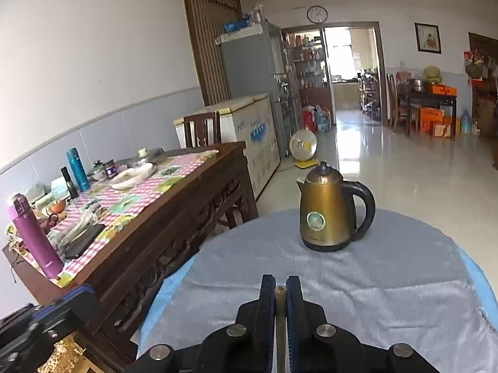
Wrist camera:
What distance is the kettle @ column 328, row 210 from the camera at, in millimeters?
roughly 623 mm
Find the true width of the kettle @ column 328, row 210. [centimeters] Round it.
roughly 20 cm
